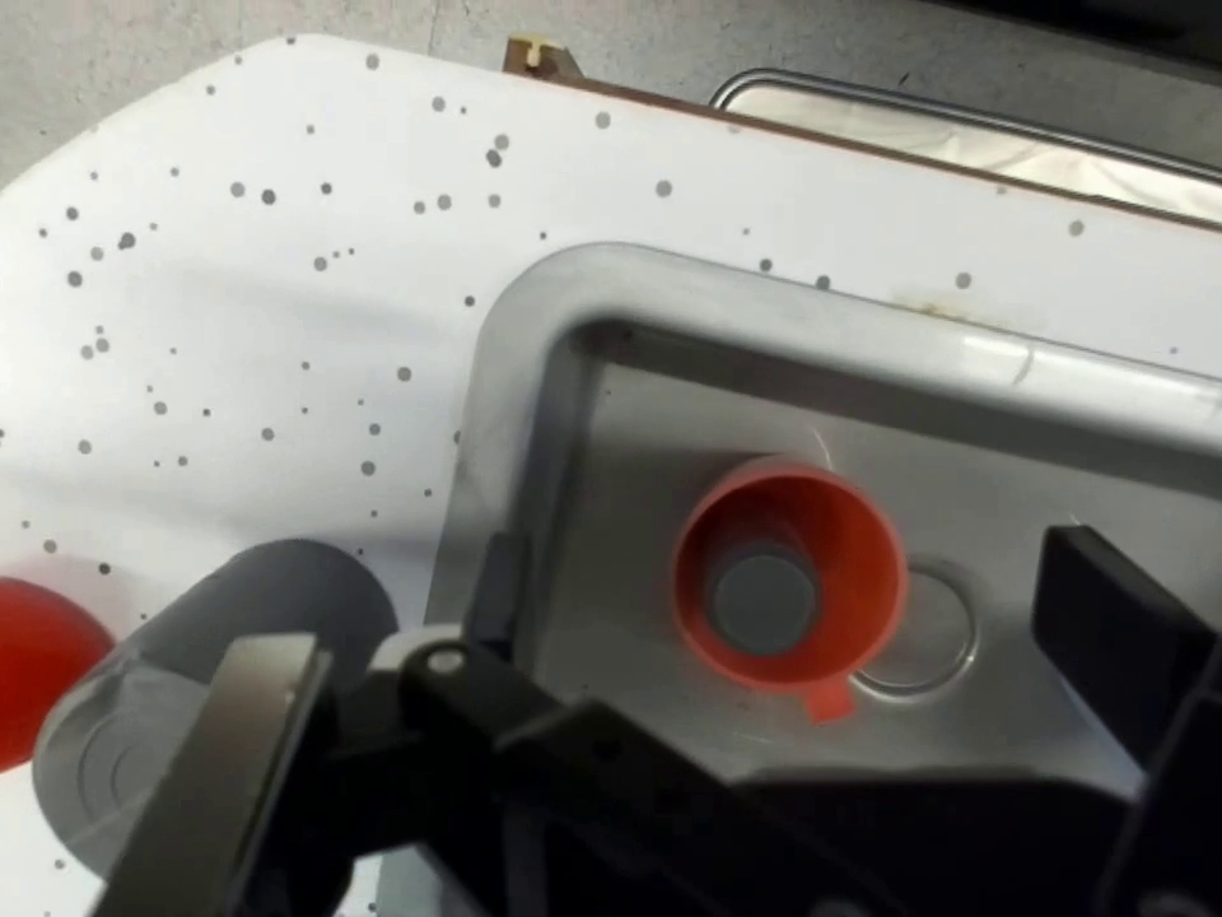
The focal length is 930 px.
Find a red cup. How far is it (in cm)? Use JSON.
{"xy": [861, 575], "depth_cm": 21.5}
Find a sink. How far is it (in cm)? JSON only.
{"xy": [899, 347], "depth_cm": 19.0}
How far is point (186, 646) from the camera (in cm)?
16.1
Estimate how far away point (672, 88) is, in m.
0.719
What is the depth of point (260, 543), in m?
0.216
